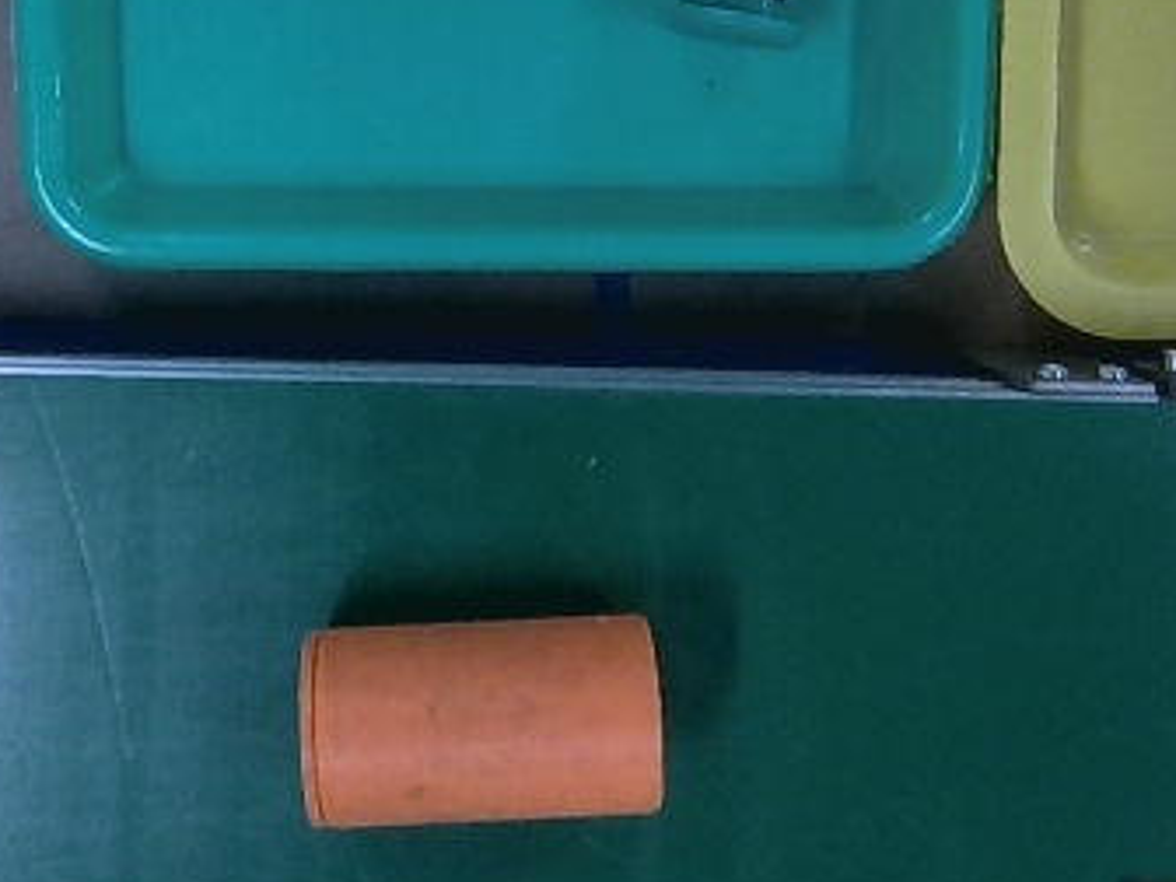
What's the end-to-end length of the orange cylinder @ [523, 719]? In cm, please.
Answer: 8.1 cm
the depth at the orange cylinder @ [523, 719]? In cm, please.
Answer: 37.0 cm
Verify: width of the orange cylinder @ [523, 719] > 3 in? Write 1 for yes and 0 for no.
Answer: 0
